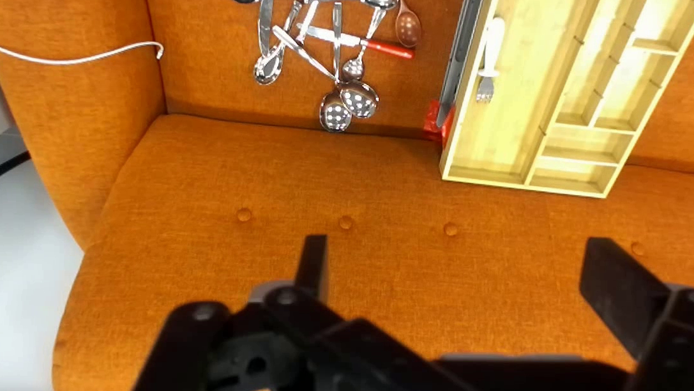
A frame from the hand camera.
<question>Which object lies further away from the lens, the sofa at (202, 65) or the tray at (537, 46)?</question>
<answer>The farther one is the sofa.</answer>
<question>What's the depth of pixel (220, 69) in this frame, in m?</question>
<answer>I'd estimate 0.884 m.</answer>
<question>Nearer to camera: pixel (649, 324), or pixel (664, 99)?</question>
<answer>Pixel (649, 324) is closest.</answer>
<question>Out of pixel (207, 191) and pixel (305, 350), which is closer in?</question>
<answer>Looks like pixel (305, 350).</answer>
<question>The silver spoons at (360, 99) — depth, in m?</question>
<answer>About 0.891 m.</answer>
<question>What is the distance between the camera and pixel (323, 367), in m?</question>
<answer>Looks like 0.094 m.</answer>
